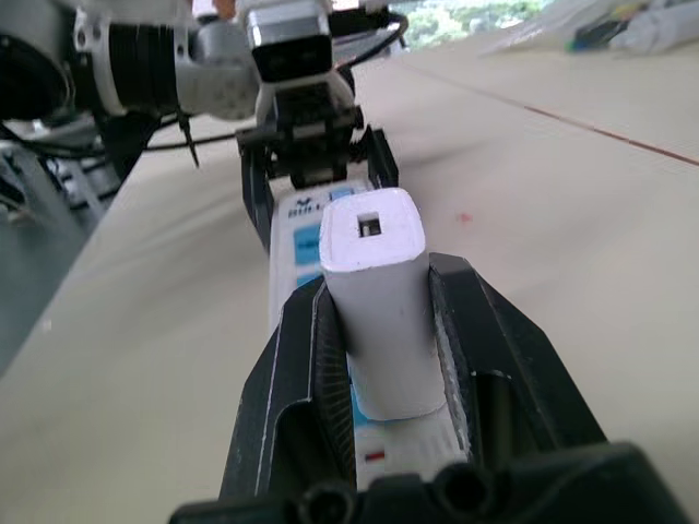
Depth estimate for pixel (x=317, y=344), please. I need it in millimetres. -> Along the camera's viewing axis, pixel (x=317, y=344) is 71 mm out.
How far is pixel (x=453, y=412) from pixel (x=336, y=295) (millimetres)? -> The distance from pixel (x=453, y=412) to pixel (x=336, y=295) is 31 mm.
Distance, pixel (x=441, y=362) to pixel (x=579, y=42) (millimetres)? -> Taking depth into account, pixel (x=441, y=362) and pixel (x=579, y=42) are 543 mm apart.
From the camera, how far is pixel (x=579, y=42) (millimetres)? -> Pixel (x=579, y=42) lies at roughly 486 mm from the camera.
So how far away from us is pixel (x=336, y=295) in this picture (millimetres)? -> From where the picture was taken, pixel (x=336, y=295) is about 87 mm away.
